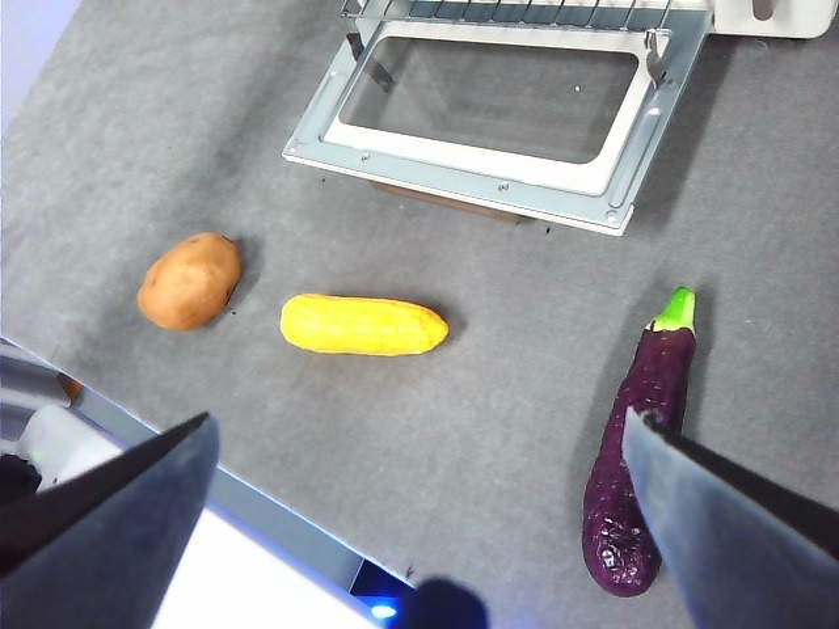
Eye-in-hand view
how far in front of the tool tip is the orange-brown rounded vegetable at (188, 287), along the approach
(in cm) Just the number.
34.4

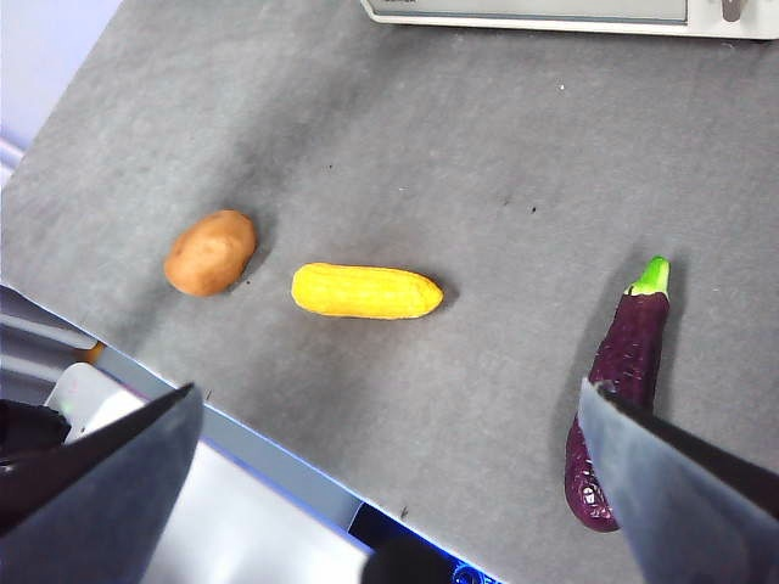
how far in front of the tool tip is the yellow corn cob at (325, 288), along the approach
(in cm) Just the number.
29.6

